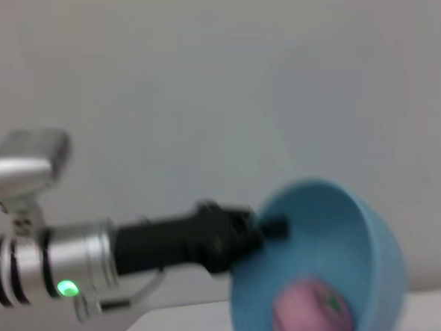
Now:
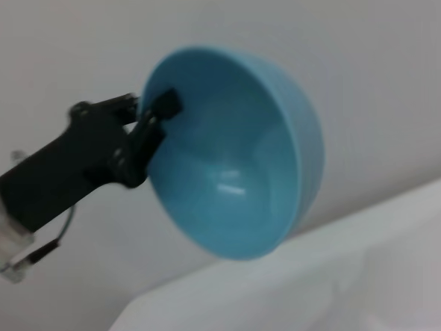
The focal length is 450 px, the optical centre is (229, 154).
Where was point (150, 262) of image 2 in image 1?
[180, 274]
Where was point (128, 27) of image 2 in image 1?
[209, 51]
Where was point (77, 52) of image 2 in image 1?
[154, 64]
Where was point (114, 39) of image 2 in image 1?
[192, 60]
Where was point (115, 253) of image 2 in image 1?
hidden
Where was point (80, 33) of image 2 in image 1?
[161, 47]
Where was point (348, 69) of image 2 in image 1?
[427, 140]
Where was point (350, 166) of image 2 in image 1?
[407, 235]
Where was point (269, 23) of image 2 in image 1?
[353, 77]
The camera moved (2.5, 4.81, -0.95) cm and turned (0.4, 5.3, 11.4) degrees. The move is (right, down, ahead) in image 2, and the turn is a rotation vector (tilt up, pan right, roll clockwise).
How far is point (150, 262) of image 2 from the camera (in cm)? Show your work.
In image 1: (180, 274)
Lens distortion: small
Corrected for the turn = (180, 274) rotated by (-0.4, -5.3, -11.4) degrees = (163, 290)
Parallax in y = 290 - 262 = 28 px
Pixels from centre = 290 - 154 = 136 px
Depth = (focal length * move down - pixels from centre * move ahead) / parallax = (450 * 4.81 - 136 * (-0.95)) / 28 = (2164.5 - (-129.2)) / 28 = 2293.7 / 28 = 81.9 cm
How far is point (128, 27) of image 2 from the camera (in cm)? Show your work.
In image 1: (209, 51)
Lens distortion: small
Corrected for the turn = (209, 51) rotated by (-0.4, -5.3, -11.4) degrees = (147, 63)
Parallax in y = 63 - 27 = 36 px
Pixels from centre = 63 - 154 = -91 px
Depth = (focal length * move down - pixels from centre * move ahead) / parallax = (450 * 4.81 - (-91) * (-0.95)) / 36 = (2164.5 - 86.45) / 36 = 2078.05 / 36 = 57.7 cm
